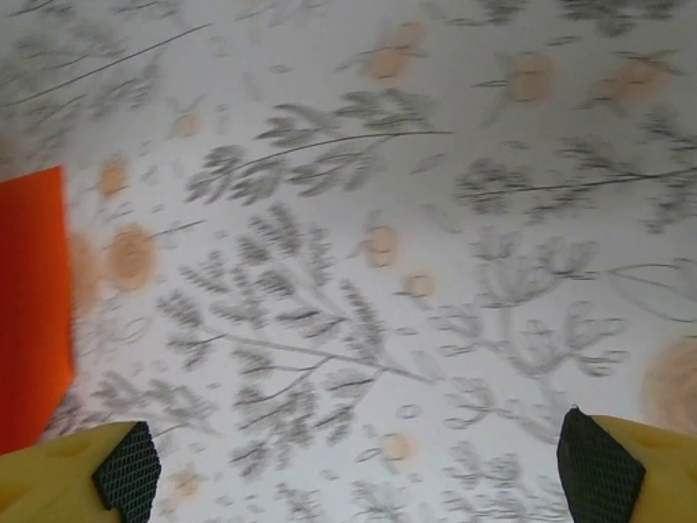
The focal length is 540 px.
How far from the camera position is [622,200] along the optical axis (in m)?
0.147

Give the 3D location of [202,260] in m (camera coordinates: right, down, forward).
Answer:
(-0.059, -0.001, 0.216)

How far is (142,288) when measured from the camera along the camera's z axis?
23.1 centimetres

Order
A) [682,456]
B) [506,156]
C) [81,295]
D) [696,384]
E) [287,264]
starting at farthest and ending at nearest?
[81,295] > [287,264] > [506,156] > [696,384] > [682,456]

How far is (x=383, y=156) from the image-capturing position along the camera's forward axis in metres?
0.179

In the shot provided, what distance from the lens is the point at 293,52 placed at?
0.195m

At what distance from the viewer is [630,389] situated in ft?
0.484

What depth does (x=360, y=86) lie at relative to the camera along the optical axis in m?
0.183

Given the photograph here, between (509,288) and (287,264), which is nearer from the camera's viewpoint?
(509,288)

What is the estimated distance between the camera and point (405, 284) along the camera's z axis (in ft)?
0.581

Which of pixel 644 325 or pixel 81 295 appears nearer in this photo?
pixel 644 325

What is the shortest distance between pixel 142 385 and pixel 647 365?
19.3cm

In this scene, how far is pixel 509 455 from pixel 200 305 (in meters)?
0.128

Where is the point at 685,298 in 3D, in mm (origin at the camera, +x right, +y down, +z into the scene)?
(90, 10, 141)

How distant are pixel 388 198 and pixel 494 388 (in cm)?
6.9

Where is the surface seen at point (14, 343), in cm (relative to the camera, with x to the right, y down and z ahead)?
(-16.7, 4.1, 26.8)

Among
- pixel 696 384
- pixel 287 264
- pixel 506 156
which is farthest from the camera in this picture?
pixel 287 264

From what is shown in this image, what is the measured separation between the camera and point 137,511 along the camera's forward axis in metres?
0.088

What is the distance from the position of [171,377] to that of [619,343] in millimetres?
170

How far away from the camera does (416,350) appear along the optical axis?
0.577 feet

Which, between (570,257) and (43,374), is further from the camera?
(43,374)

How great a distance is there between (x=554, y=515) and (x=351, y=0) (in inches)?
7.03

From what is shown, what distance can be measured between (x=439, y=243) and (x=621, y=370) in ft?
0.209
